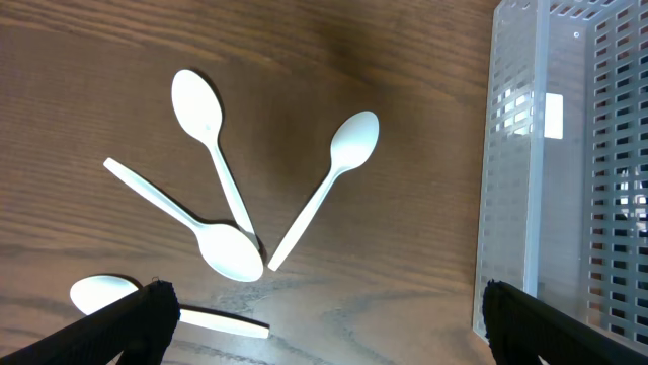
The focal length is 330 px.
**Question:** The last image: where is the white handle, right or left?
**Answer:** left

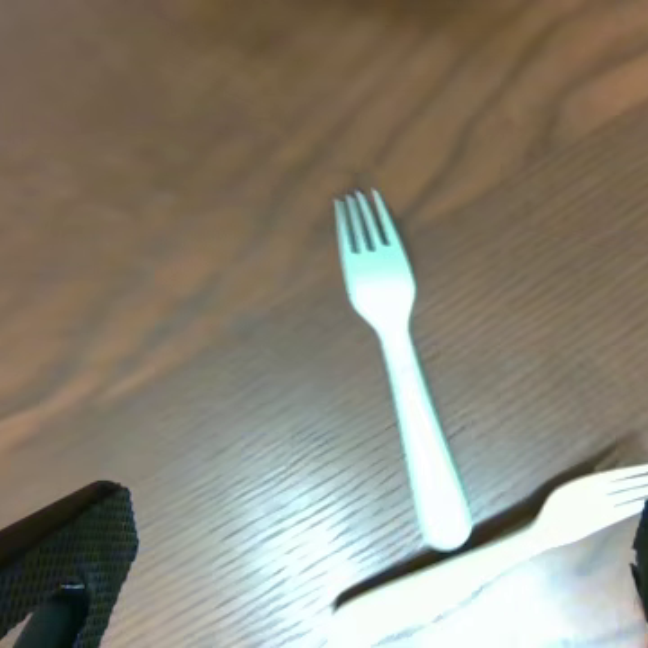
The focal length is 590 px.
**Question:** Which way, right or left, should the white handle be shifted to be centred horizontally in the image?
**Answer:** left

